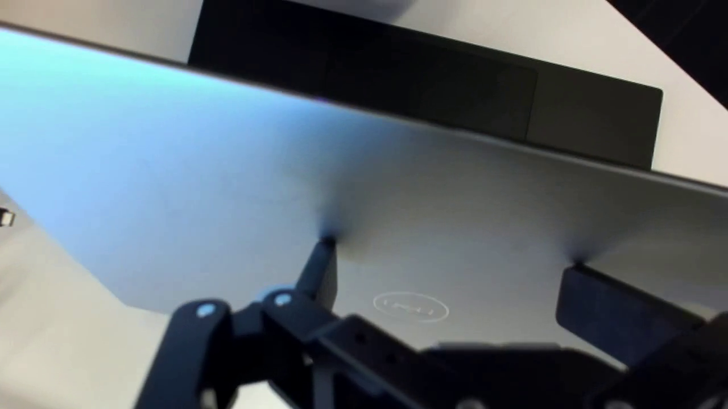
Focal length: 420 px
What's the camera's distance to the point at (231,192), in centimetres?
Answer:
13.8
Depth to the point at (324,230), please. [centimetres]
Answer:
14.9
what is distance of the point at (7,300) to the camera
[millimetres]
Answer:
289
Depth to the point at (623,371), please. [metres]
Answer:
0.081
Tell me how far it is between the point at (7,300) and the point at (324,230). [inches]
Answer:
11.0
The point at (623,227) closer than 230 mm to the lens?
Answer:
Yes
